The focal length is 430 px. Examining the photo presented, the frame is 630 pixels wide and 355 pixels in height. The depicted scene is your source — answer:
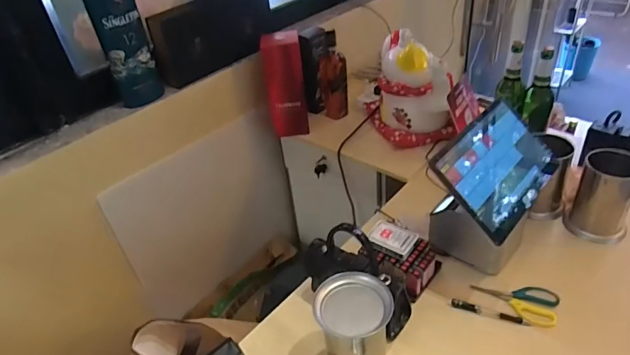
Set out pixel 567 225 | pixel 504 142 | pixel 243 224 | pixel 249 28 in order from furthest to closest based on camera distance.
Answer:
pixel 243 224 → pixel 249 28 → pixel 567 225 → pixel 504 142

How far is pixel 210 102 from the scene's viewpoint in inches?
47.99

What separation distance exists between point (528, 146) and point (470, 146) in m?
0.16

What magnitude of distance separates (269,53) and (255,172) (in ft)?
1.31

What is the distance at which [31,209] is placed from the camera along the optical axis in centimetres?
91.0

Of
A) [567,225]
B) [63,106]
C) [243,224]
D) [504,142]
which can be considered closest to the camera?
[504,142]

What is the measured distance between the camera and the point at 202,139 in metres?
1.23

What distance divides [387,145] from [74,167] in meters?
0.78

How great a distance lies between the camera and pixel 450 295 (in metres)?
0.82

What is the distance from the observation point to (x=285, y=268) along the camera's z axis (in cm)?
151.5

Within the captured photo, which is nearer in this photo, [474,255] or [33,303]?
[474,255]

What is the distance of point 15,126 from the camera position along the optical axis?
96.7cm

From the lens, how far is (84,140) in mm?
958

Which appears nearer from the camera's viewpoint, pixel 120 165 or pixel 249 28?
pixel 120 165

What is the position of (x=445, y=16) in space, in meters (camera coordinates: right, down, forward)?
(0.562, -0.689, 1.861)

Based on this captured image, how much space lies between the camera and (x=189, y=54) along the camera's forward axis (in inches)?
43.86

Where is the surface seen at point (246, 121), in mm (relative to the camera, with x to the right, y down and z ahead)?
(-208, -171, 1318)

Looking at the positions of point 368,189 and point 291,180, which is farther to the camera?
point 291,180

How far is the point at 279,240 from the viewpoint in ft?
4.88

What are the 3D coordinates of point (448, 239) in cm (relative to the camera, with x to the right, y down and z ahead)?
(27.1, 12.6, 87.8)

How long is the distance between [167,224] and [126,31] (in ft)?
1.65

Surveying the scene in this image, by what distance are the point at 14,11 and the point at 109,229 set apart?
51.4 centimetres

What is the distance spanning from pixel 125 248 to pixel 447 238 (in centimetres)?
77.3
